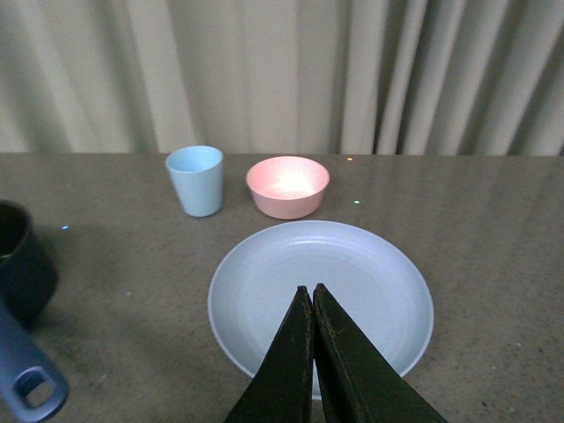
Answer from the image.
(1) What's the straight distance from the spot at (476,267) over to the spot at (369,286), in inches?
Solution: 5.7 in
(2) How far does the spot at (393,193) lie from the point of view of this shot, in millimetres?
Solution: 556 mm
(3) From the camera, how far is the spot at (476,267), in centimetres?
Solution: 42.4 cm
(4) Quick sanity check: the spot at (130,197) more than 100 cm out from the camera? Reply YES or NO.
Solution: NO
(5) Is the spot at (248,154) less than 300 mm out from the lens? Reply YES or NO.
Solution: NO
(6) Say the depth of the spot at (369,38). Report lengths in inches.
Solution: 20.9 in
